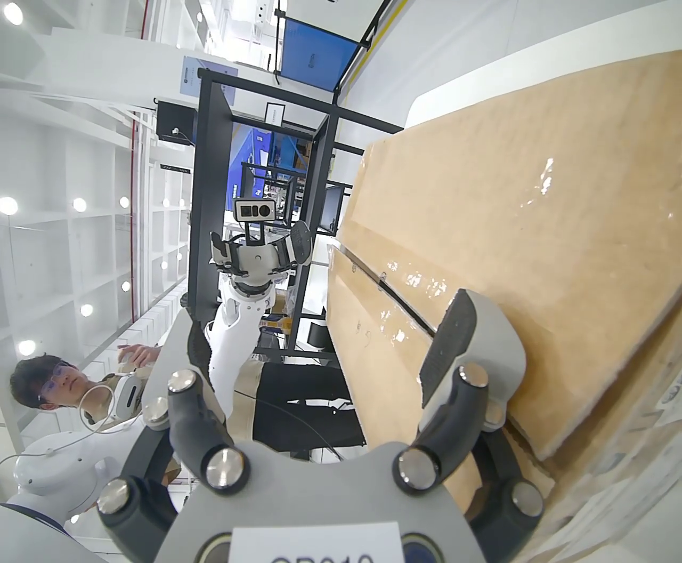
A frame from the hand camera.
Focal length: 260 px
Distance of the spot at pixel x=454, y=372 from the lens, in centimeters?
7.2 cm
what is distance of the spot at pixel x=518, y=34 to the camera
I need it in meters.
0.954 m
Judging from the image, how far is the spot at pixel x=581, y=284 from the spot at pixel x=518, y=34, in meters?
1.534 m
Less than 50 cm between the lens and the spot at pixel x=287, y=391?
no
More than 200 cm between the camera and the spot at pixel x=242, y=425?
no
